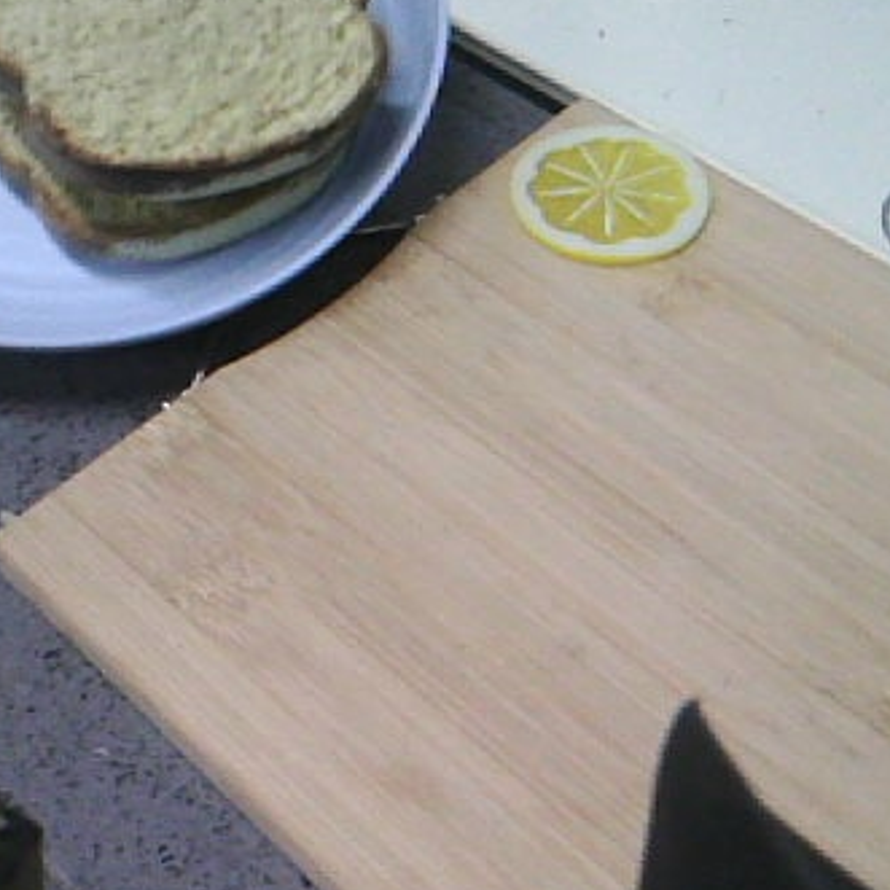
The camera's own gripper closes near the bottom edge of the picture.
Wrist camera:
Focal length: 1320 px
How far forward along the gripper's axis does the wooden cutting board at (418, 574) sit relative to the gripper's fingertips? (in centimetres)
Roughly 19.9 centimetres.
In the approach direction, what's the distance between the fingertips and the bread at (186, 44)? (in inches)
Approx. 12.0 inches.
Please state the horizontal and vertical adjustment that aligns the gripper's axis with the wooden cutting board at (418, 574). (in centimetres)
You'd move 2.3 centimetres right and 5.7 centimetres down.
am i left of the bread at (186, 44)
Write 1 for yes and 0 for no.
0
